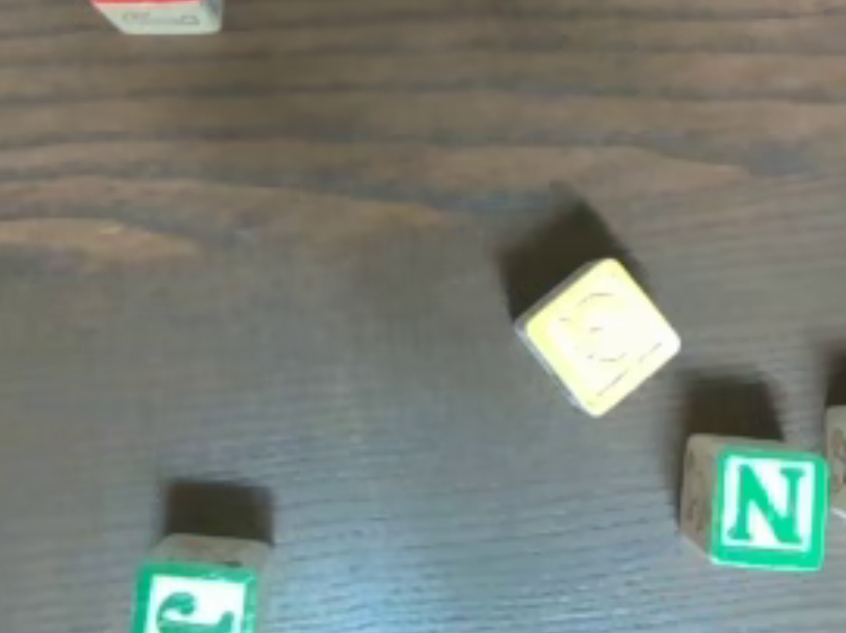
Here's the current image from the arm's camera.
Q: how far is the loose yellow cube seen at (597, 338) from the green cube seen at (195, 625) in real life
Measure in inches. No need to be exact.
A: 5 in
